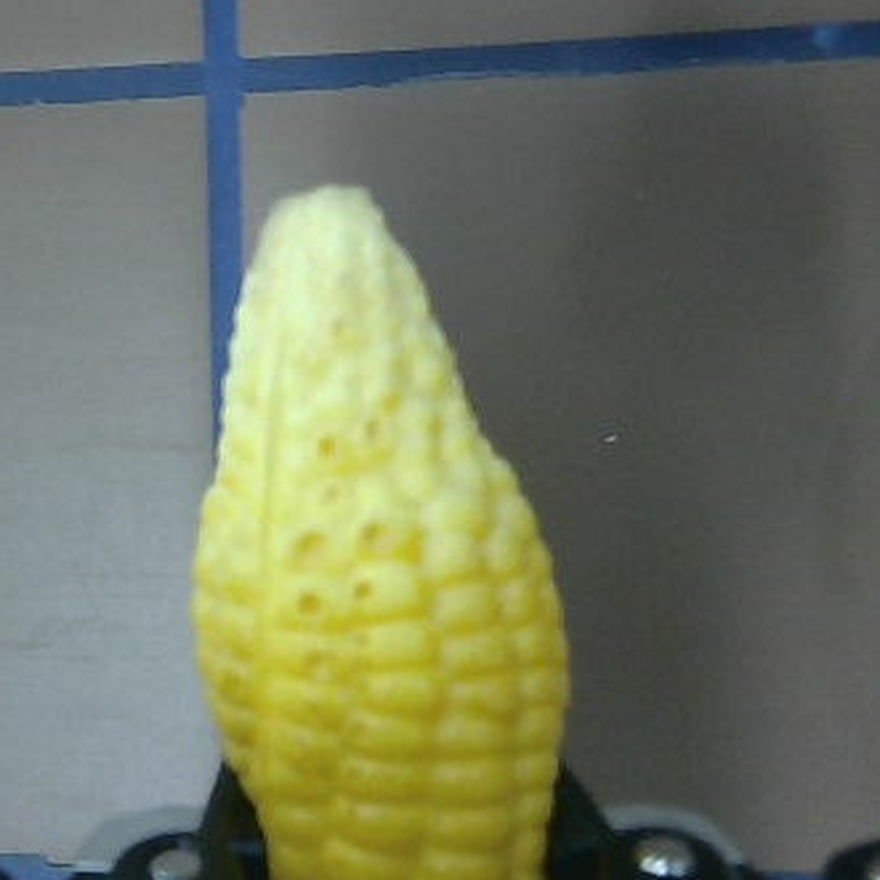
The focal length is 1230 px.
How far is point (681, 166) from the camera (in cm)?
33.7
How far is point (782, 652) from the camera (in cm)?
34.0
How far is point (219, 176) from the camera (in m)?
0.357
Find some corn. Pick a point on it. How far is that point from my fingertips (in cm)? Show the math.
Where the fingertips would meet: pixel (376, 757), depth: about 16.0 cm
Corn: pixel (384, 655), depth: about 12.7 cm
Forward = object depth - fingertip depth = 12.7 - 16.0 = -3.3 cm
Right of the fingertips: about -0.2 cm
Down from the fingertips: about -2.3 cm
Total distance = sqrt(forward^2 + right^2 + down^2) = sqrt((-3.3)^2 + (-0.2)^2 + (-2.3)^2) = 4.0 cm
